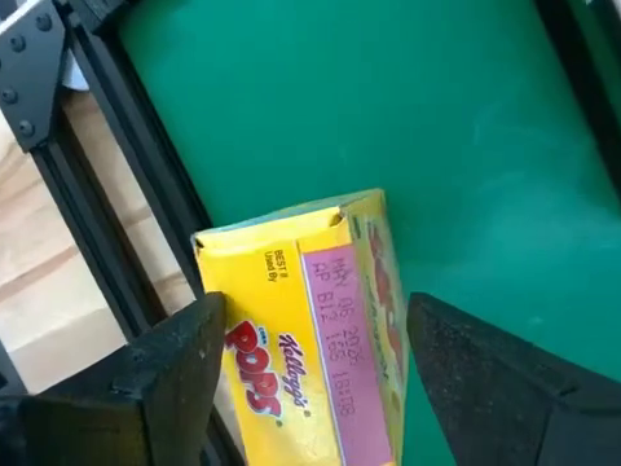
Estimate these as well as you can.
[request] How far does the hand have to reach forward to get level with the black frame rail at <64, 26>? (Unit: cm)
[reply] About 15.0 centimeters.
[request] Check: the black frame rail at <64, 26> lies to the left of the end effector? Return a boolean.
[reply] true
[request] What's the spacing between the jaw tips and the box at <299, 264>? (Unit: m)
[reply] That's about 0.016 meters.
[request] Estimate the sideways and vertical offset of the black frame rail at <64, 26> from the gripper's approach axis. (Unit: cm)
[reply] You'd move 12.6 centimeters left and 8.5 centimeters up.
